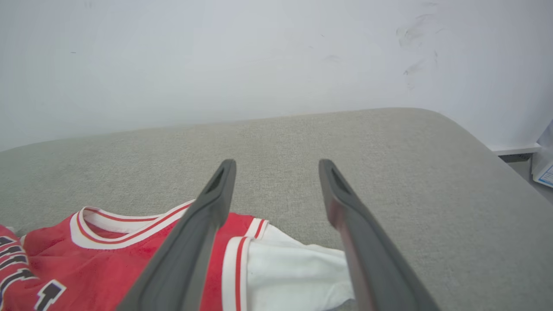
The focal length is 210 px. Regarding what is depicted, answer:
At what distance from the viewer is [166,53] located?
51.9 centimetres

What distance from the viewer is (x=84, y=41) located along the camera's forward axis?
19.79 inches

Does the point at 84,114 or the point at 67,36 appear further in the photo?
the point at 84,114

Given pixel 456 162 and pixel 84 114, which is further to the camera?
pixel 84 114

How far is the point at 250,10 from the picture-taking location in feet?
1.53

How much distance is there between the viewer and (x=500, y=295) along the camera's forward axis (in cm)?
16.5

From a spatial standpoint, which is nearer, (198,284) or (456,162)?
(198,284)

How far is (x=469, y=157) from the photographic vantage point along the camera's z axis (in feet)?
0.97

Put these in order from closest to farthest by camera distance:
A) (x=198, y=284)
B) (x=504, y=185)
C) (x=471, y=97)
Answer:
(x=198, y=284)
(x=504, y=185)
(x=471, y=97)

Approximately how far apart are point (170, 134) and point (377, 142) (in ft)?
1.28

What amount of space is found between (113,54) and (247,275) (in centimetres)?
63.1

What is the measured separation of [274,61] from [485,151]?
0.45 m

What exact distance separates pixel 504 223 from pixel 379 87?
43.6 centimetres

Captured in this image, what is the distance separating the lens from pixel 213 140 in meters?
0.39

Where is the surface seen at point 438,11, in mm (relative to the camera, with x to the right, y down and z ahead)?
(373, -324, 461)

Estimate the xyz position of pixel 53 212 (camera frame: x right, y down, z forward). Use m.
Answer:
(-0.312, 0.084, 0.281)

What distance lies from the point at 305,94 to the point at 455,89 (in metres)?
0.42

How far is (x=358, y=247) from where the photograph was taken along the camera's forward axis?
0.07 meters

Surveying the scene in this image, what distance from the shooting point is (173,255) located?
63 millimetres

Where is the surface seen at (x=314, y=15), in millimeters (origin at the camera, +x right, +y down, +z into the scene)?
(89, -310, 471)

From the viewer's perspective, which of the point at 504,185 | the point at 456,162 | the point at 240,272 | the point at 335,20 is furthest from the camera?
the point at 335,20

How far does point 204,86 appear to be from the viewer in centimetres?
56.9

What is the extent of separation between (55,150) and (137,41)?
30.9 centimetres
